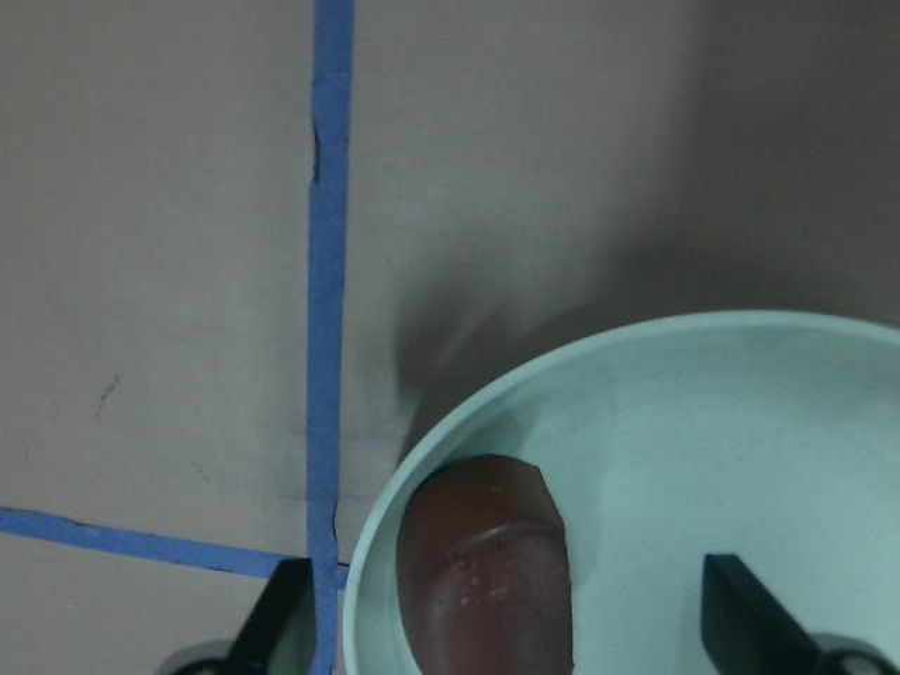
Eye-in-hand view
* **jaw alignment to the bun:** left 1 centimeter; up 1 centimeter
* **depth at the bun:** 15 centimeters
